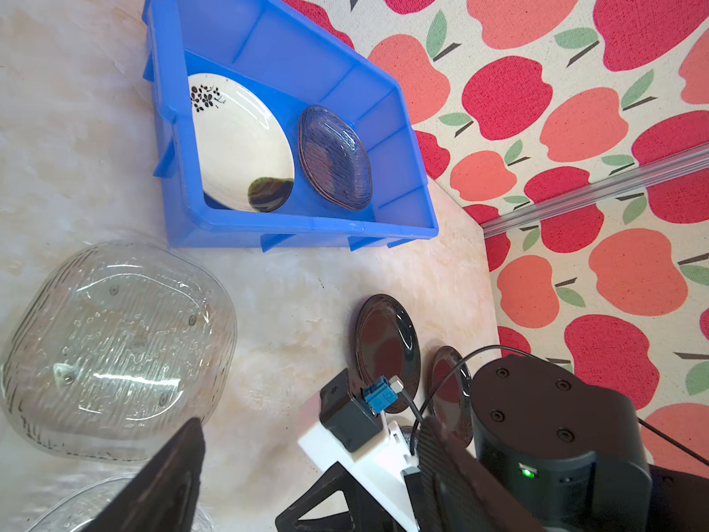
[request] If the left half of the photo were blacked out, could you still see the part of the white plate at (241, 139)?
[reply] No
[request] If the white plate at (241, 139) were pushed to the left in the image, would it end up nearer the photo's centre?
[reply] No
